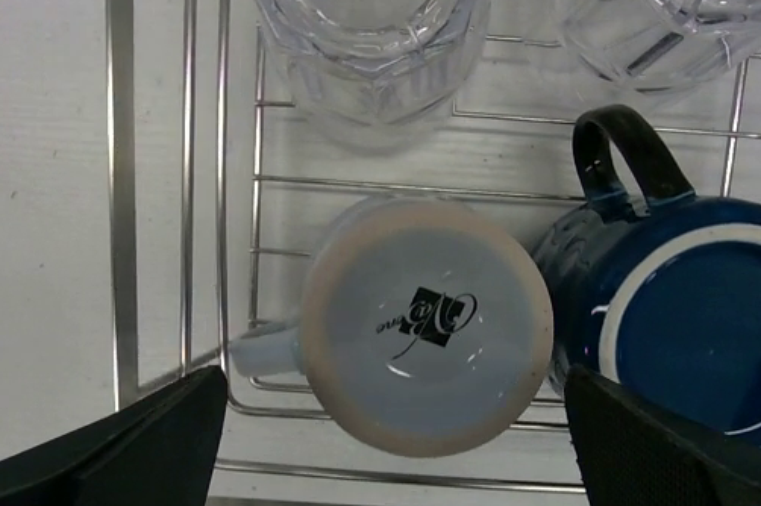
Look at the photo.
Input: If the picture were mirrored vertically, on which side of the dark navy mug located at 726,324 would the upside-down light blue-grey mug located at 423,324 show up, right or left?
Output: left
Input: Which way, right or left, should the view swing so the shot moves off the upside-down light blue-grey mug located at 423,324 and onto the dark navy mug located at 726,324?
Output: right
